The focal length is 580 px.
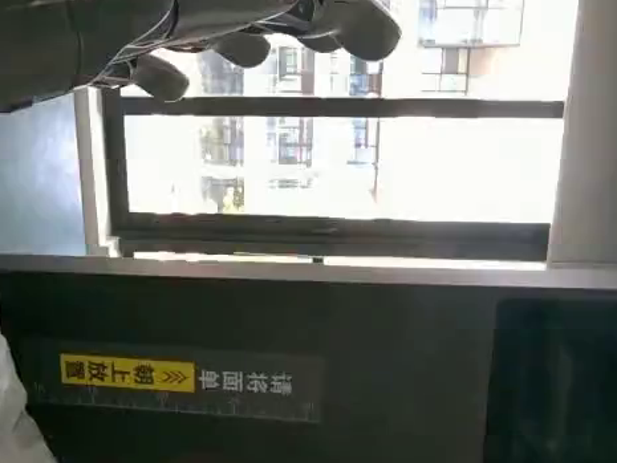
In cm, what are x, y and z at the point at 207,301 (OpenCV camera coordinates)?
(-6.2, 4.2, 34.8)

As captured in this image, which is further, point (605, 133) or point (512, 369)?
point (605, 133)

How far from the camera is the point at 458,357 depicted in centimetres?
35.6

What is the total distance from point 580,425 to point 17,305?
1.158ft

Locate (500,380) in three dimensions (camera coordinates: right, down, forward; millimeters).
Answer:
(114, 88, 360)

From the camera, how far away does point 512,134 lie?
220.4 centimetres

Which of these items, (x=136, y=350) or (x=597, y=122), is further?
(x=597, y=122)

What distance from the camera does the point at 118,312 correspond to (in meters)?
0.350

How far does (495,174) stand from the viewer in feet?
7.436

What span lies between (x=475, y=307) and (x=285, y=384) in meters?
0.123

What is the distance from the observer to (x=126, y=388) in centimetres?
36.1

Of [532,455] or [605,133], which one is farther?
[605,133]

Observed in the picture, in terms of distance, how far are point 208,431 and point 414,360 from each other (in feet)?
0.450

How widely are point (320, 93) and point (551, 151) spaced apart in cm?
88.3

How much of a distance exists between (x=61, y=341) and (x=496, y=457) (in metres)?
0.281

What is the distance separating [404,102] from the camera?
217.8 centimetres

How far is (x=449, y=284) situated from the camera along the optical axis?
34.6 centimetres

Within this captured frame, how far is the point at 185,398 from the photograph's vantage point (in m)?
0.363

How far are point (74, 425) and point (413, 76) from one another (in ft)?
6.615

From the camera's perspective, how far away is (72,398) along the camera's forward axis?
1.191ft

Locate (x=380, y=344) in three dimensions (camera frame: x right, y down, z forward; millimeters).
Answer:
(42, 67, 354)
